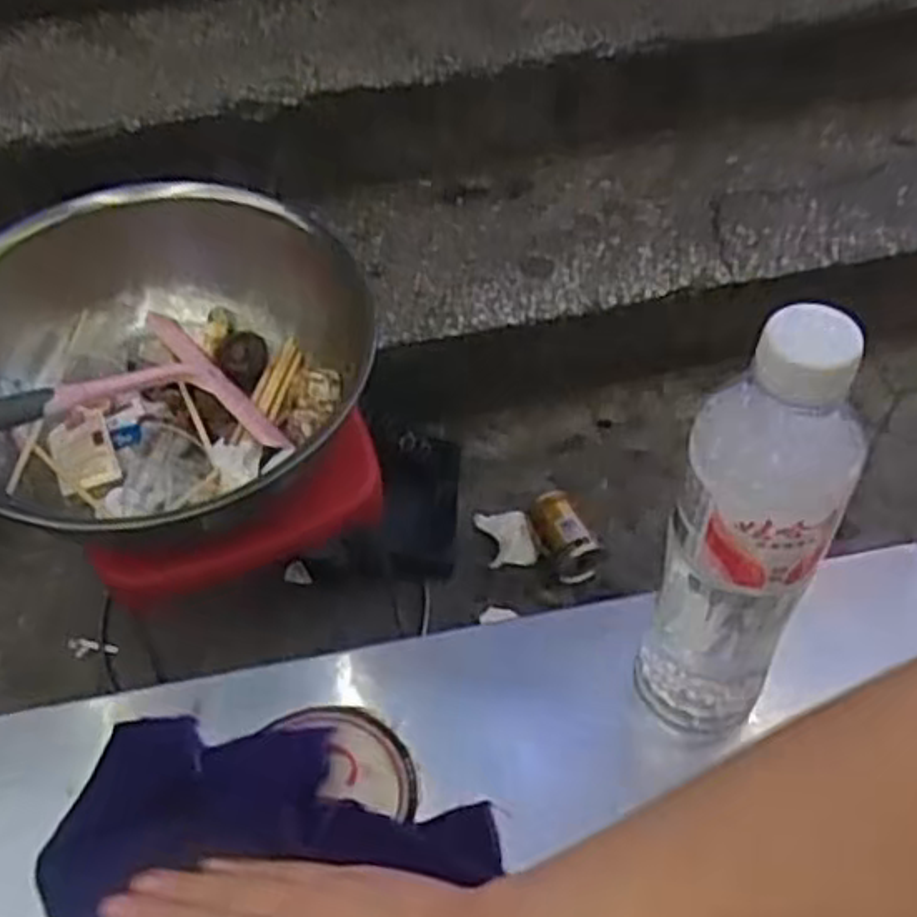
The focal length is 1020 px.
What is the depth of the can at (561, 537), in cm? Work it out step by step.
Edges: (540, 494), (587, 581)
Actual size ≈ 11.1 cm
Apparent size = √((587 - 540)² + (581 - 494)²) = 99 px
Depth = focal length · actual size / apparent size = 1020 · 11.1 / 99 = 114.4 cm
